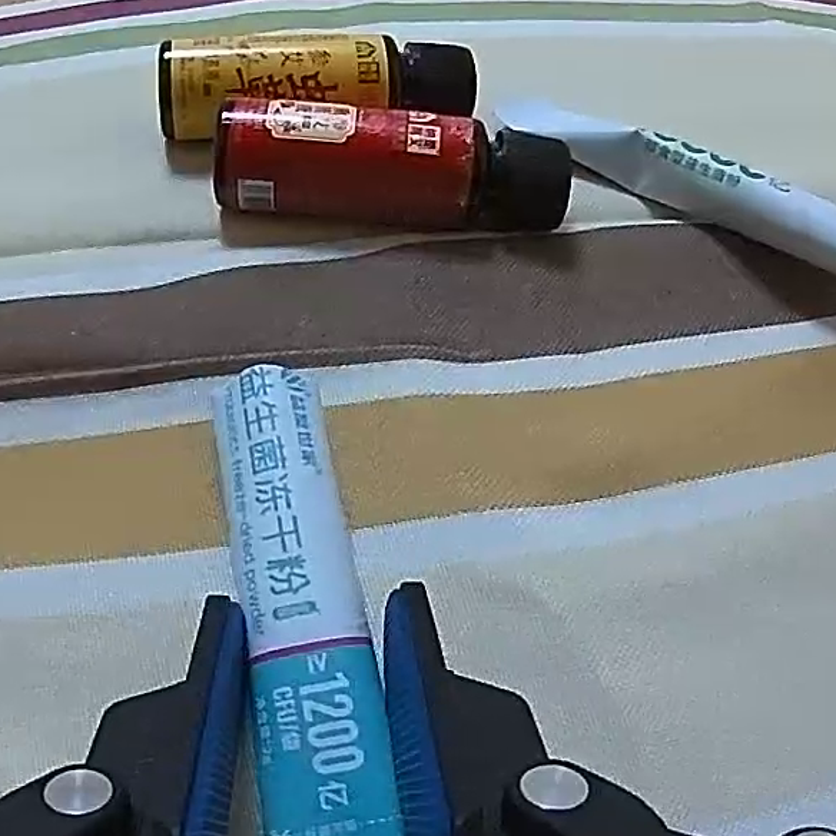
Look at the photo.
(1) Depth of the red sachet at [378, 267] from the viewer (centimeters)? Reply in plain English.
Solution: There isn't a red sachet in this view.
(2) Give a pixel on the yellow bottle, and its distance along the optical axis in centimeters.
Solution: [285, 83], 18.2 cm
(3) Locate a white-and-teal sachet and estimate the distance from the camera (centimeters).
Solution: [301, 587], 11.9 cm
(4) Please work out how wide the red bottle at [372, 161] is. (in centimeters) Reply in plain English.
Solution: Looks like 2.5 cm.
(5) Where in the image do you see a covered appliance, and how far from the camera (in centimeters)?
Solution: I don't see a covered appliance.
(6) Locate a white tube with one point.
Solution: [717, 192]
